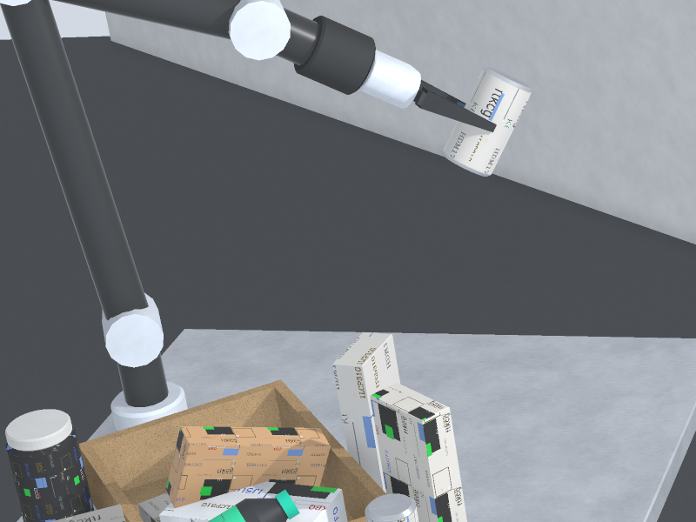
Is the box at pixel x=243, y=459 more remote from the camera than the spot at pixel x=367, y=158? (yes/no)

no

So how far away from us is the jar at pixel x=47, y=466 in this picture? Use a full sentence.

The distance between the lens and the jar at pixel x=47, y=466 is 2.61 m.

So how far away from us is the can at pixel x=495, y=107 in this picture? Use a full sentence.

The z-distance from the camera to the can at pixel x=495, y=107 is 2.81 m.

How far away from the viewer does the spot at pixel x=332, y=478 sit? Use a full sentence.

The spot at pixel x=332, y=478 has a depth from the camera of 2.65 m.

How much extra depth does the spot at pixel x=139, y=92 have over the spot at pixel x=14, y=427? Use a full sentence.

The spot at pixel x=139, y=92 is more remote from the camera than the spot at pixel x=14, y=427 by 4.38 m.

Kindly provide the distance between the box at pixel x=243, y=459 and the can at pixel x=495, y=107. Use a full sentence.

Between the box at pixel x=243, y=459 and the can at pixel x=495, y=107, the distance is 0.56 m.

Please compute the straight-line distance between the jar at pixel x=47, y=466 and the spot at pixel x=14, y=427. Use a full sentence.

Between the jar at pixel x=47, y=466 and the spot at pixel x=14, y=427, the distance is 0.06 m.

What's the depth of the spot at pixel x=88, y=445 in this frame? Use a full sentence.

The camera depth at the spot at pixel x=88, y=445 is 2.73 m.

